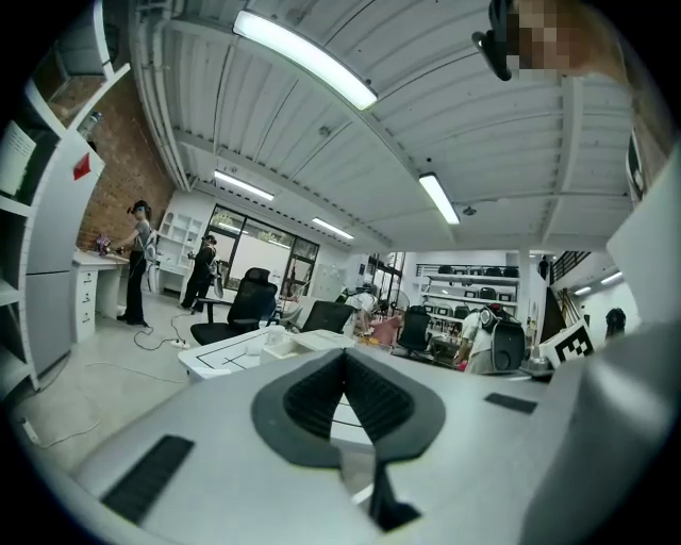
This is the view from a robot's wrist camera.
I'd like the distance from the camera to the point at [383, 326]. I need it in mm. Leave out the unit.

2985

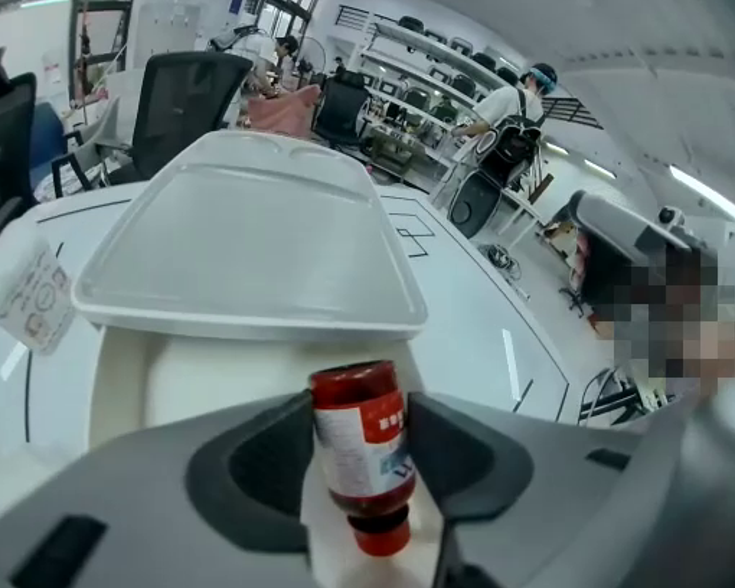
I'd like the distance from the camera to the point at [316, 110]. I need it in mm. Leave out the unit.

2069

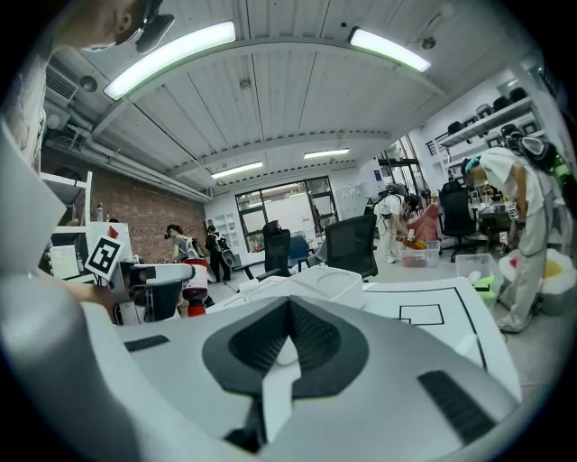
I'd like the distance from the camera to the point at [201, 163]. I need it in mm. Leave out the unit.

2554

